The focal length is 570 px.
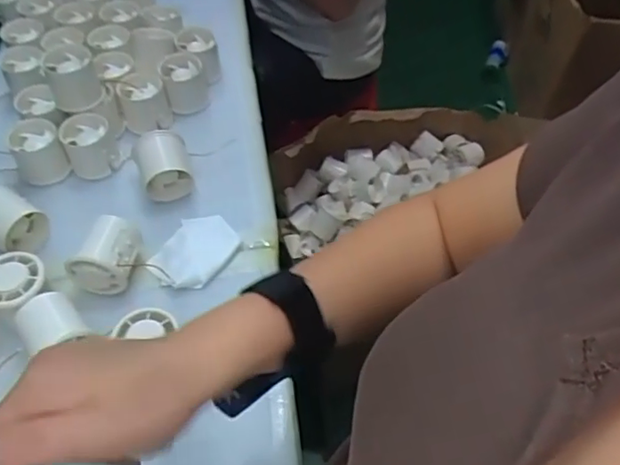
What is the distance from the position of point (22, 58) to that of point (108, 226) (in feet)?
1.010

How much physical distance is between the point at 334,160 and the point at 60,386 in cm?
99.5

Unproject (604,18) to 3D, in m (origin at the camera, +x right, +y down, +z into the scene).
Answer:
(0.754, -0.549, 1.458)

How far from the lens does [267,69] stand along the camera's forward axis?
1.032 metres

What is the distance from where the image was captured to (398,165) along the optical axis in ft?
3.935

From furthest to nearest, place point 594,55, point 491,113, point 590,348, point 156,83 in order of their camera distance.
point 491,113
point 594,55
point 156,83
point 590,348

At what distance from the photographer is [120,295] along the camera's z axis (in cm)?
54.8

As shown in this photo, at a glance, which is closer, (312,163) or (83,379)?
(83,379)

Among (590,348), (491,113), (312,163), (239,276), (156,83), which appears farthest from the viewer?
(491,113)

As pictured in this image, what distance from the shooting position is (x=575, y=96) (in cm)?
173.0

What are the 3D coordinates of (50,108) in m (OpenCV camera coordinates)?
(-0.292, -0.139, 0.643)

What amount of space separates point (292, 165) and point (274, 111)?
0.114 m

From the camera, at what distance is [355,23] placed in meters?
1.025

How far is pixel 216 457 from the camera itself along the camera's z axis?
1.465 ft

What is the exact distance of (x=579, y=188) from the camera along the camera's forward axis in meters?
0.202

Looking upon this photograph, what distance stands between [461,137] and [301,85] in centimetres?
40.8

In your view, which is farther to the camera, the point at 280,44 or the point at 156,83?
the point at 280,44

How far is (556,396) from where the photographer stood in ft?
0.514

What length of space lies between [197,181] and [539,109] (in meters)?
1.434

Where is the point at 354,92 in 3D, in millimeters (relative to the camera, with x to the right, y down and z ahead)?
(91, -289, 1172)

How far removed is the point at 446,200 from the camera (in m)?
0.349

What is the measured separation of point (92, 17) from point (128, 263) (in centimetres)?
39.6

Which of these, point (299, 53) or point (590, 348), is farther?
point (299, 53)
